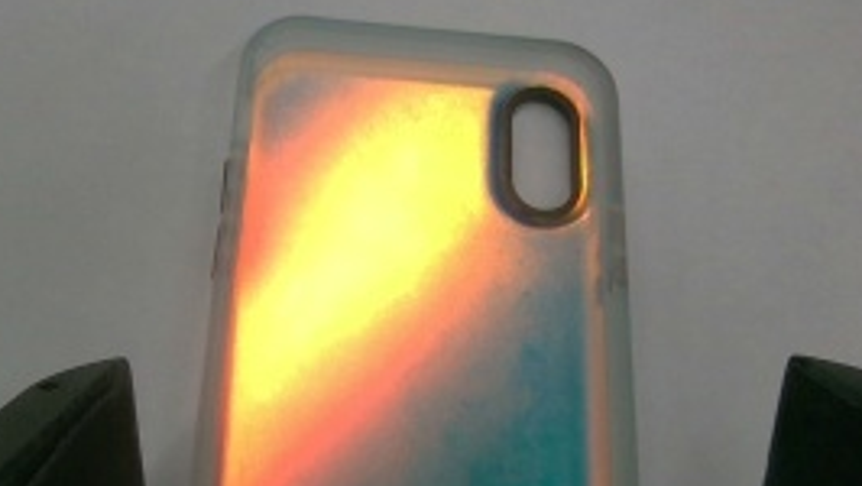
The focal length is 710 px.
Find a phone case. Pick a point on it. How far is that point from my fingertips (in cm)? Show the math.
Where the fingertips would meet: pixel (440, 390), depth: about 11.4 cm
Phone case: pixel (422, 442), depth: about 12.9 cm
Ahead = object depth - fingertip depth = 12.9 - 11.4 = 1.5 cm
Right of the fingertips: about -0.2 cm
Down from the fingertips: about 1.1 cm
Distance = sqrt(ahead^2 + right^2 + down^2) = sqrt(1.5^2 + (-0.2)^2 + 1.1^2) = 1.9 cm
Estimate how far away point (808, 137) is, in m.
0.158
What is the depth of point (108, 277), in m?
0.131
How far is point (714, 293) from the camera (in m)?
0.145
